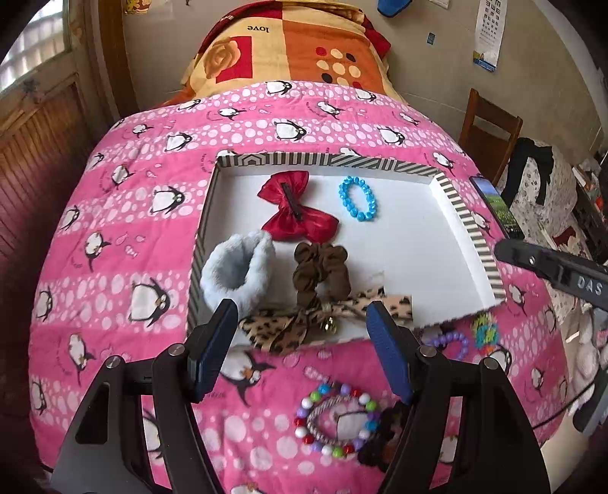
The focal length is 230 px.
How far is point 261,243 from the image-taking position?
0.197 m

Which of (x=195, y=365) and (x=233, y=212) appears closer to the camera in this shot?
(x=195, y=365)

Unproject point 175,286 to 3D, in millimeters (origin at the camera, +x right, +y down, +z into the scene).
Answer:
(-126, 37, 209)

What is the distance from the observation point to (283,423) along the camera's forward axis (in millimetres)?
154

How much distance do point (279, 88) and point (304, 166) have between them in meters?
0.240

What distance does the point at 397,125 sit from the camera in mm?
409

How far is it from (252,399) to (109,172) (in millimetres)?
403

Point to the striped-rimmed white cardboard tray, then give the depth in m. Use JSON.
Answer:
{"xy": [471, 227], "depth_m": 0.257}

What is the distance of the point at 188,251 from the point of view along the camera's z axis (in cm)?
23.3

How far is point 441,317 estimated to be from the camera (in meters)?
0.215

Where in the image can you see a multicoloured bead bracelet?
(336,420)

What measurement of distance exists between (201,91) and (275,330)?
57.5cm

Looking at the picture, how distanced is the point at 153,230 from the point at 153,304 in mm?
96

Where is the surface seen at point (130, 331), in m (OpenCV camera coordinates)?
(-0.170, 0.082, 0.176)

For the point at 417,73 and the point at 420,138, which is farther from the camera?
the point at 417,73

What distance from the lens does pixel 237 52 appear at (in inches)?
15.49

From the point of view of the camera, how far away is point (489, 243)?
0.287 m

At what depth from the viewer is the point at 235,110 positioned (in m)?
0.380

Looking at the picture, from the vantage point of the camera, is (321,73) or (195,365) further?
(321,73)
